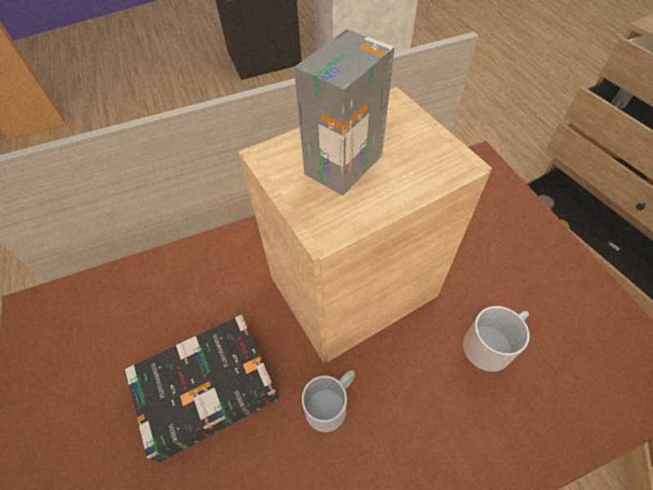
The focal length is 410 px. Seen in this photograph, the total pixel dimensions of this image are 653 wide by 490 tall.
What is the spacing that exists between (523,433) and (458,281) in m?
0.298

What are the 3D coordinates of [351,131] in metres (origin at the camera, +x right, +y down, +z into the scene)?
(0.028, -0.127, 0.461)

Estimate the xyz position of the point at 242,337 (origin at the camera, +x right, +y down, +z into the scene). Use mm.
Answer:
(-150, 166, 742)

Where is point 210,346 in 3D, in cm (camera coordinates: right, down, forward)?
(-20.6, 18.0, 73.4)

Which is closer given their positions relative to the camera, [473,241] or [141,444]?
[141,444]

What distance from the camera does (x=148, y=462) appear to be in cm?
68.6

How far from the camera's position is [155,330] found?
2.685 feet

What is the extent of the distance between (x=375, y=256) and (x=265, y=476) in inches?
16.24

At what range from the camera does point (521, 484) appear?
65.5 cm

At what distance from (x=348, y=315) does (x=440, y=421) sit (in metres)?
0.256

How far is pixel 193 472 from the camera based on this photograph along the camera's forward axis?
26.61 inches

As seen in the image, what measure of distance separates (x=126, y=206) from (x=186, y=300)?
32.6cm

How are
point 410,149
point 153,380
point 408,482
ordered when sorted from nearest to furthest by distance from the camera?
1. point 410,149
2. point 408,482
3. point 153,380

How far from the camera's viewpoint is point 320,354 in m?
0.758

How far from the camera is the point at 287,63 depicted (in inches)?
104.70

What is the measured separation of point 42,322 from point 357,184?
71.7 centimetres

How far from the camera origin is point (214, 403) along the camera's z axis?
2.227ft

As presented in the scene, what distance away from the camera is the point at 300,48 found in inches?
102.97

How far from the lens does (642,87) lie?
1.400 m

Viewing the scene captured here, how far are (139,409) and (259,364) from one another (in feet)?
0.672

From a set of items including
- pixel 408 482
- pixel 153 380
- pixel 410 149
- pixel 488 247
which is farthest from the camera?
pixel 488 247

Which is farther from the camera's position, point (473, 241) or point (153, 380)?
point (473, 241)

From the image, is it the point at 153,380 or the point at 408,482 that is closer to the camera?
the point at 408,482
